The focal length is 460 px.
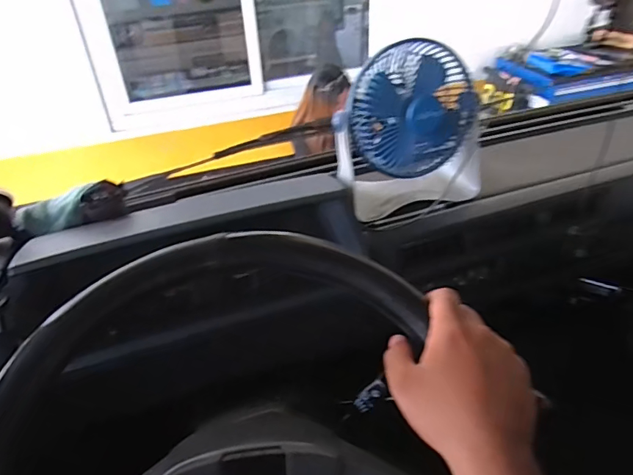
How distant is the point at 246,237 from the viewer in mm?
396

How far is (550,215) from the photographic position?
24.61 inches

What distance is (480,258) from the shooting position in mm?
661

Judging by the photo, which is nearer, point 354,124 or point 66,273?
point 66,273

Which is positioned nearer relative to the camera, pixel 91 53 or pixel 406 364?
pixel 406 364

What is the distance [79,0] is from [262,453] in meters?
2.764

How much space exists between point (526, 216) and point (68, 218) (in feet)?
1.955

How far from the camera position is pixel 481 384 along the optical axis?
12.52 inches

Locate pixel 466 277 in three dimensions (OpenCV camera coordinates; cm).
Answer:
(22.1, 5.9, 68.3)

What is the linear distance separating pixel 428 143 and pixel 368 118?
0.086 m

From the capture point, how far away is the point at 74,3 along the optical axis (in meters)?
2.376

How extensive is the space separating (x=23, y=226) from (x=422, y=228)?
0.522 meters

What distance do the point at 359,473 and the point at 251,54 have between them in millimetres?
2719

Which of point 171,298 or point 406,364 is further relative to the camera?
point 171,298

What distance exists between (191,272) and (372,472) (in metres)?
0.213

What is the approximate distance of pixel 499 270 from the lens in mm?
694

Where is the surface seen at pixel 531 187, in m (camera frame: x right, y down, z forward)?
(0.314, -0.072, 0.672)

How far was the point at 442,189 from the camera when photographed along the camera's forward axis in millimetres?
664

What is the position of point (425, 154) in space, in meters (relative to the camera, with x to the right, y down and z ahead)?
(0.145, -0.112, 0.618)

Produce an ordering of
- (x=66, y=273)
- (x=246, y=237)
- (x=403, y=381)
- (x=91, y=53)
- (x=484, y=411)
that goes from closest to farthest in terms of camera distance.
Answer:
(x=484, y=411) → (x=403, y=381) → (x=246, y=237) → (x=66, y=273) → (x=91, y=53)

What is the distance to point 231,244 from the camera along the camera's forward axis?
15.37 inches

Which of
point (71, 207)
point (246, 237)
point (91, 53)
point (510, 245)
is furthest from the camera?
point (91, 53)

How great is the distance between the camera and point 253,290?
60.2cm
